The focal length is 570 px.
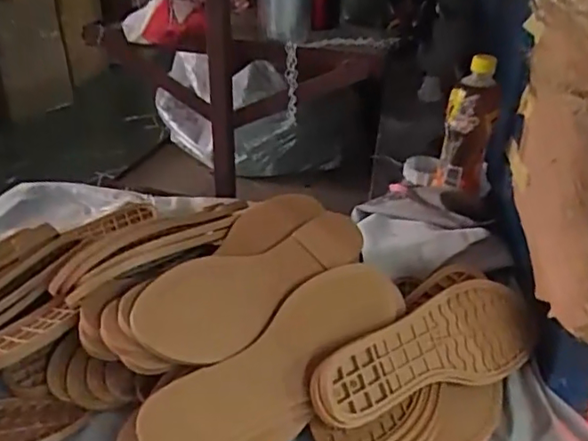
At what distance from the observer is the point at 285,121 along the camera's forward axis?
107.9 centimetres

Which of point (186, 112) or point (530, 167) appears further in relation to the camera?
point (186, 112)

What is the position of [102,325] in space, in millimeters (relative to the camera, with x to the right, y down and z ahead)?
(-149, 82, 451)

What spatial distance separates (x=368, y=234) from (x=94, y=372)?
0.354 meters

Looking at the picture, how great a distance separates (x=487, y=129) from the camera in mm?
740

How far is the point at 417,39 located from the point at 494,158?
0.658 m

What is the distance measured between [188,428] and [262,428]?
58mm

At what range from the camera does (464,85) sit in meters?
0.730

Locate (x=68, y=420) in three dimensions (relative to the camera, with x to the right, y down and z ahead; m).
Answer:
(-0.200, 0.176, 0.510)

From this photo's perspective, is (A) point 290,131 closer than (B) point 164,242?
No

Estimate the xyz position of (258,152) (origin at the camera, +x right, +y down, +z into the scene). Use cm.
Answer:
(-7.0, -13.4, 112.8)

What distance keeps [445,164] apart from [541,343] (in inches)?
12.31

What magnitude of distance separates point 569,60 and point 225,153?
26.23 inches

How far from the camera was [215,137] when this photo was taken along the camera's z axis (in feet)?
3.303

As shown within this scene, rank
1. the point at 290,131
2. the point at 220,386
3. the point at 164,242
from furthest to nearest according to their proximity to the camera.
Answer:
the point at 290,131 → the point at 164,242 → the point at 220,386

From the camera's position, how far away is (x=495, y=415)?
19.45 inches

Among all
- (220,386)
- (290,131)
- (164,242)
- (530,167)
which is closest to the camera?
(220,386)

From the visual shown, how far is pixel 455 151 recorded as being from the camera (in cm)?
76.3

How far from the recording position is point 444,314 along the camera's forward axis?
0.502 m

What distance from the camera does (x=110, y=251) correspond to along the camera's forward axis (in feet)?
1.668

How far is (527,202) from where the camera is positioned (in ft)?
1.973

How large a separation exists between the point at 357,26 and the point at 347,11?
0.117m

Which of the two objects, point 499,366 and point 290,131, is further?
point 290,131
